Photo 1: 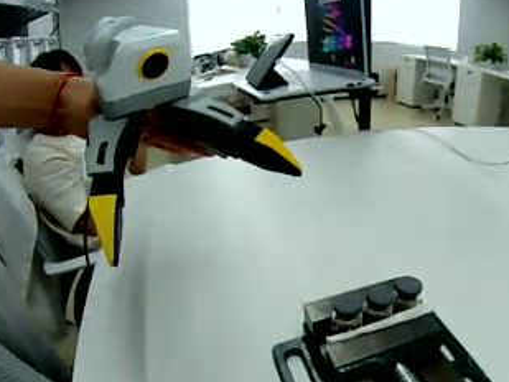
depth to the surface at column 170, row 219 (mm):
472
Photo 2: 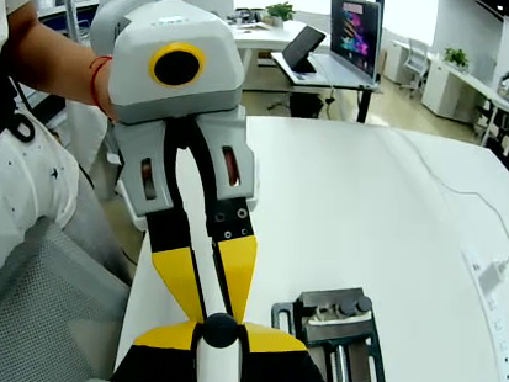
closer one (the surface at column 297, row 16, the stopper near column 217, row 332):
stopper near column 217, row 332
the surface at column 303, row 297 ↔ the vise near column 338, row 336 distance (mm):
59
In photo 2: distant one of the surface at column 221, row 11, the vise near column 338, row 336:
surface at column 221, row 11
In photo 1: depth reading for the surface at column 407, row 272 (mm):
305
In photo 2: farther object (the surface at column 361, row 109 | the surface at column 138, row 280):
surface at column 361, row 109
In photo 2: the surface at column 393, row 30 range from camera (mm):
3233
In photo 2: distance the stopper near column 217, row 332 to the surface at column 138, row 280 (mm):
240
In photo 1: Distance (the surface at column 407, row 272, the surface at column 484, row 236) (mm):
129
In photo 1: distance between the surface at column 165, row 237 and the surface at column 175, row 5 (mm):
4075
